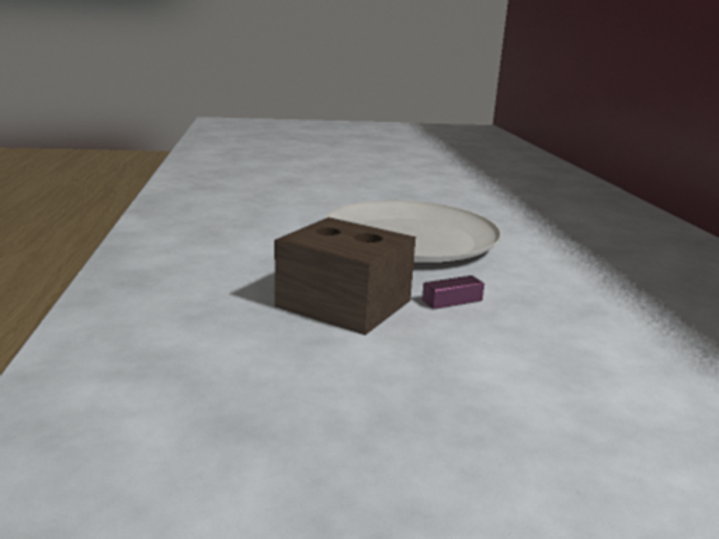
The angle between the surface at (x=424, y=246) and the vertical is 90 degrees.
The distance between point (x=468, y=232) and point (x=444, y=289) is 0.222 meters.
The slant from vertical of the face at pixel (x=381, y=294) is 0 degrees.
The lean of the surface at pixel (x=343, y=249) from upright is 89 degrees.
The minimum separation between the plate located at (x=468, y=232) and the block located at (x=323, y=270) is 0.050 meters.
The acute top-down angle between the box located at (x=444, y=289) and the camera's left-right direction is 25 degrees.
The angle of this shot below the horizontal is 22 degrees.
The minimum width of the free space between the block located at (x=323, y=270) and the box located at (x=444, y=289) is 0.010 meters.
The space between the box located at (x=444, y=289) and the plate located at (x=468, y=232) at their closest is 0.051 meters.
